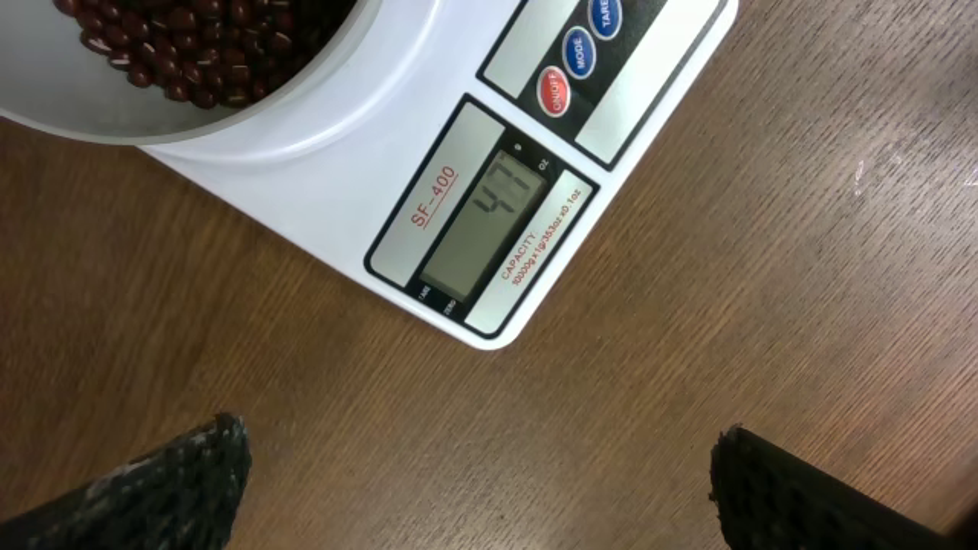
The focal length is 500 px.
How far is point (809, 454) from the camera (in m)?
0.211
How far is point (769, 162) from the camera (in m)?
0.186
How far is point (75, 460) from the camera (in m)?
0.212
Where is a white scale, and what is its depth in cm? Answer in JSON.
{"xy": [439, 168], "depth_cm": 16.6}
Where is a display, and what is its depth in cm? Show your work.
Location: (494, 211)
Edges: (441, 289), (524, 166)
Size in the image = sqrt((524 - 441)^2 + (289 - 166)^2) = 148 px
Real size: about 5.1 cm
Depth = focal length * real size / size in the image = 500 * 5.1 / 148 = 17.2 cm
